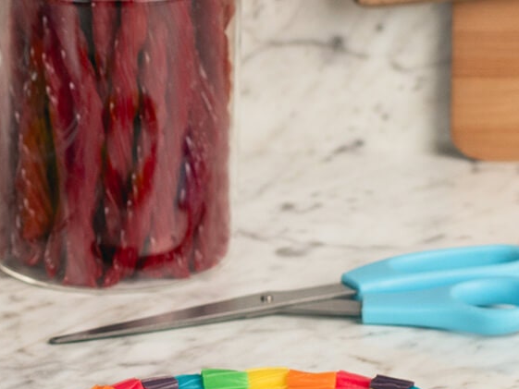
the metal scissor blade camera depth (m) = 0.77
the point at (478, 111) to the metal scissor blade at (211, 312) dist (m) = 0.23
depth reading for the point at (33, 97) (m) = 0.79
the point at (478, 111) depth from viewpoint (m) = 0.93
distance from camera to the point at (169, 356) (m) = 0.76
the point at (219, 75) range from camera (m) = 0.79
